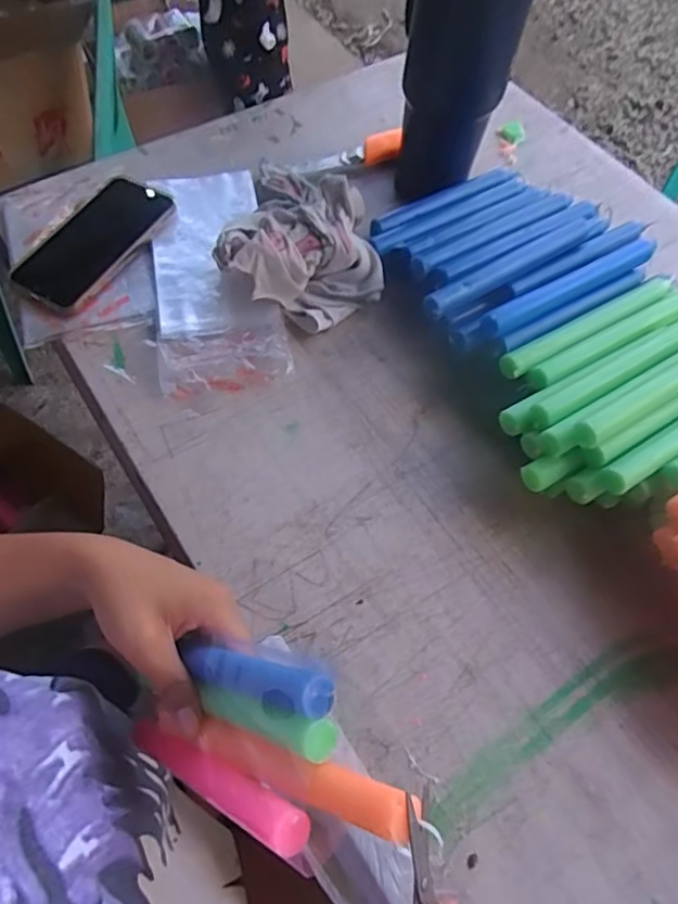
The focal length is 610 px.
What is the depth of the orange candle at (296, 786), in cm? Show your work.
Edges: (200, 727), (419, 816)
Physical size parallel to the image plane ≈ 11.1 cm
Size in pixels = √((419 − 200)² + (816 − 727)²) = 236 px
Distance from the camera = focal length × physical size ÷ size in pixels = 610 × 11.1 ÷ 236 = 28.7 cm
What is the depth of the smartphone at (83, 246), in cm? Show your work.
Edges: (31, 301), (153, 189)
Physical size parallel to the image plane ≈ 15.2 cm
Size in pixels = √((153 − 31)² + (301 − 189)²) = 166 px
Distance from the camera = focal length × physical size ÷ size in pixels = 610 × 15.2 ÷ 166 = 55.9 cm
